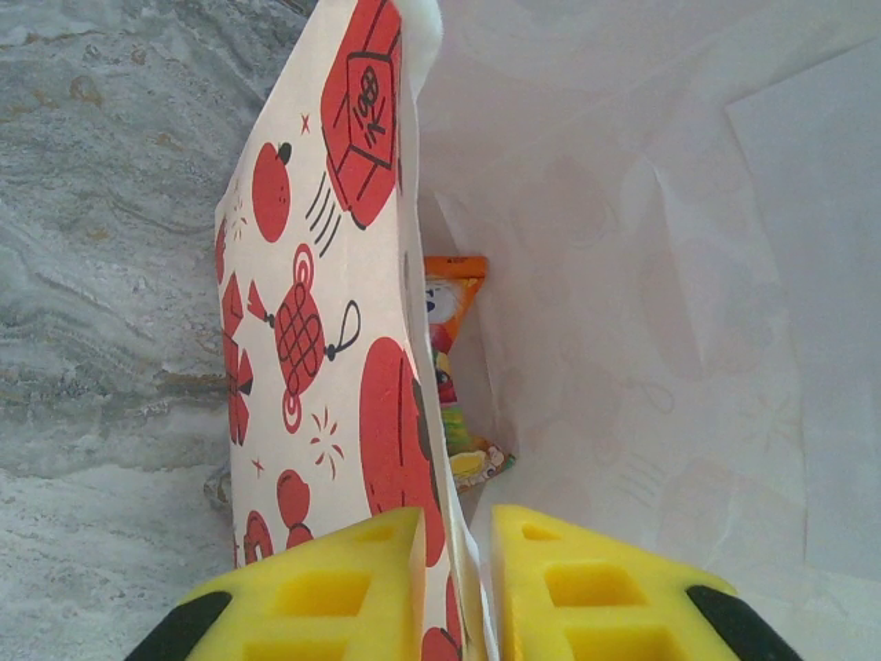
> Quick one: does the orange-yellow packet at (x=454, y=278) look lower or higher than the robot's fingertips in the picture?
higher
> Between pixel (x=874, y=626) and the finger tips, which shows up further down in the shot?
pixel (x=874, y=626)
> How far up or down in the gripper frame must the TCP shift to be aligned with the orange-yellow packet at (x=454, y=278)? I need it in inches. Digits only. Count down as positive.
1.1
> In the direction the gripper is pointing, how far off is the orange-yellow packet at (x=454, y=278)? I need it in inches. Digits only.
8.0
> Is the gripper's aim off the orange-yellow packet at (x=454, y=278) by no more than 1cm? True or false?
false
